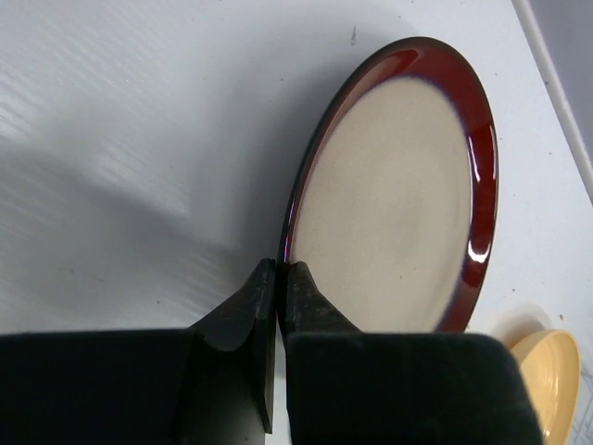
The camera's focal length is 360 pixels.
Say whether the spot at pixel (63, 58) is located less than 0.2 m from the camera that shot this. Yes.
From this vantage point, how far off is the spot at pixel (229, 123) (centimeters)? Somewhere near 15.8 cm.
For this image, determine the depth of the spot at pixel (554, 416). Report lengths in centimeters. About 40.8 cm.
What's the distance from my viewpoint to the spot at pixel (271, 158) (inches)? Close to 6.7 in.
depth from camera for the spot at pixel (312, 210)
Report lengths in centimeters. It's 16.2 cm away.
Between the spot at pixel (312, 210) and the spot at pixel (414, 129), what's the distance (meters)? Close to 0.079 m.
